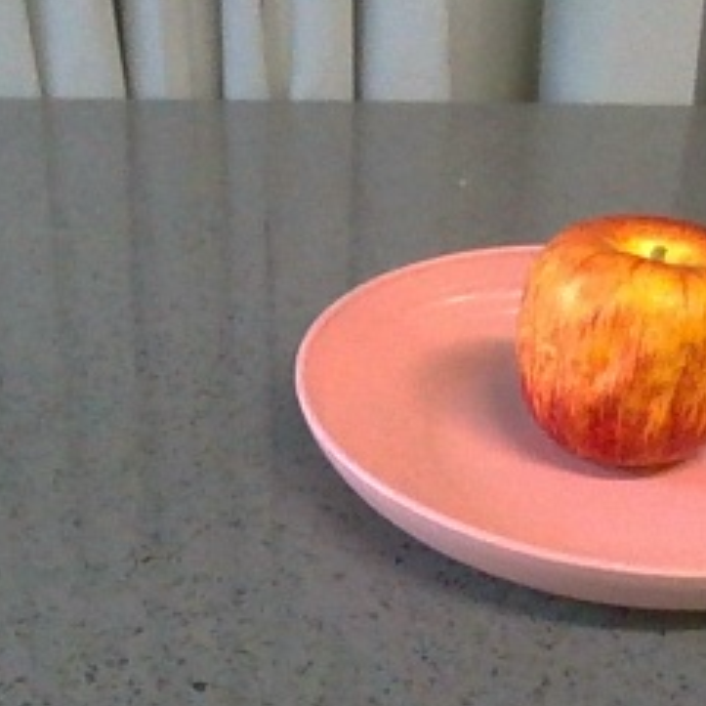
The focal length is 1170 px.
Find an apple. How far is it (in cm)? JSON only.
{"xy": [640, 341], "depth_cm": 30.1}
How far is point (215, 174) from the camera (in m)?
0.595
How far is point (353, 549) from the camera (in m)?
0.312
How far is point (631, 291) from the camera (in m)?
0.302
